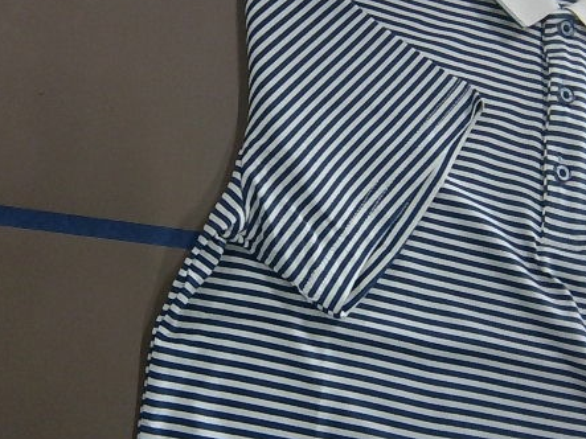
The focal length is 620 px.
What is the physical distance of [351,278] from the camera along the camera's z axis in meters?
0.330

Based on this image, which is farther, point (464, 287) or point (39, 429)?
point (464, 287)

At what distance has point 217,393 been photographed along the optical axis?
1.007 ft

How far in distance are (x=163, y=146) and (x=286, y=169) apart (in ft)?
0.222

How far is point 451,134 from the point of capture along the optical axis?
35.9cm

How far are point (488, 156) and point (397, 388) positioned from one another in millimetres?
144

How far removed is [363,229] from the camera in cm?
33.7

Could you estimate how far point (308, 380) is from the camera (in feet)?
1.044

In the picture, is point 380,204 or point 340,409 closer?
point 340,409

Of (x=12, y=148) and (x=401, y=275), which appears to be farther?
(x=401, y=275)

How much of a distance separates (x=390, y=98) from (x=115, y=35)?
6.31 inches

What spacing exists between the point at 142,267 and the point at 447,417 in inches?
6.94

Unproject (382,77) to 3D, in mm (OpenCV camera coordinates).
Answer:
(53, -84, 361)

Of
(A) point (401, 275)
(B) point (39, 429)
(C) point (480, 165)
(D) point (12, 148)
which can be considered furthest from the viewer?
(C) point (480, 165)

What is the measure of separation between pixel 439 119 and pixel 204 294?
6.63 inches

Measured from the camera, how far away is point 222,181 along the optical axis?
332 millimetres

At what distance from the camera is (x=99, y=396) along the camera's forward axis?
0.970ft

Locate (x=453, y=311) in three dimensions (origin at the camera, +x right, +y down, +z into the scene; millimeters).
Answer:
(87, 50, 342)

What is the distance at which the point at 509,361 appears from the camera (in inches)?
13.51

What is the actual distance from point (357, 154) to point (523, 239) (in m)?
0.108

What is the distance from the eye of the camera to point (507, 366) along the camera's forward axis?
1.122 ft

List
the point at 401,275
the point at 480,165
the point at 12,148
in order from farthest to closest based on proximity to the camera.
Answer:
the point at 480,165 > the point at 401,275 > the point at 12,148

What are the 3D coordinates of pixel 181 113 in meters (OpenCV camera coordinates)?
(-0.061, -0.059, 0.334)
